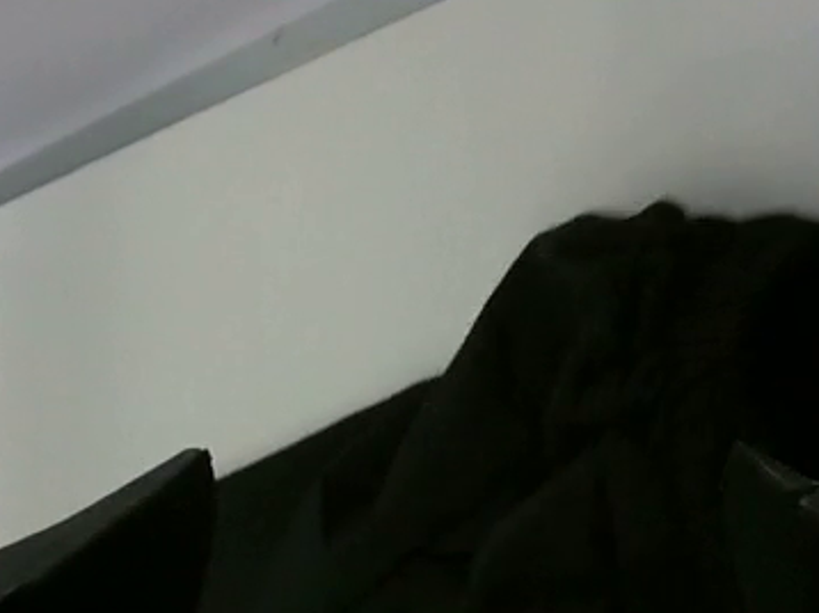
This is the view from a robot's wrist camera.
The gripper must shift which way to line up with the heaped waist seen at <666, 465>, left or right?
It's right for the heaped waist seen at <666, 465>.

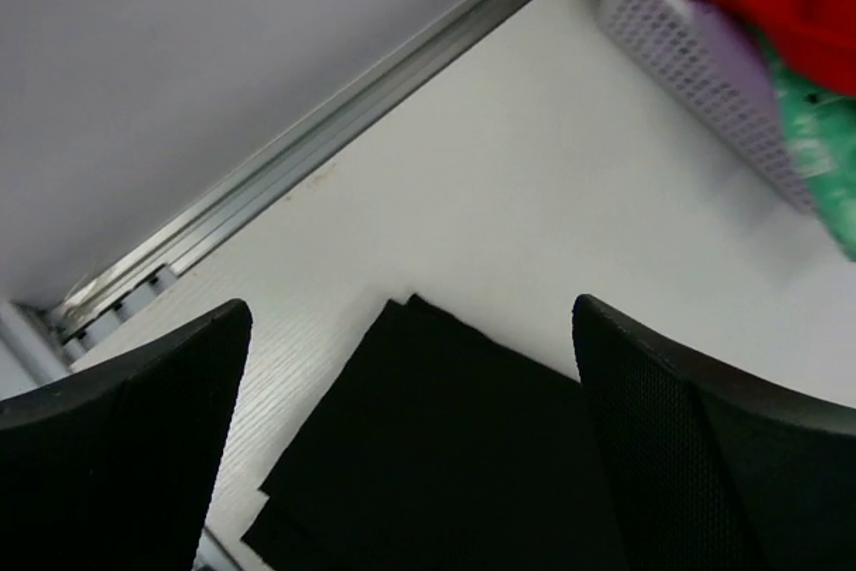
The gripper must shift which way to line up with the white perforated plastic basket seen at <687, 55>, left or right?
It's right for the white perforated plastic basket seen at <687, 55>.

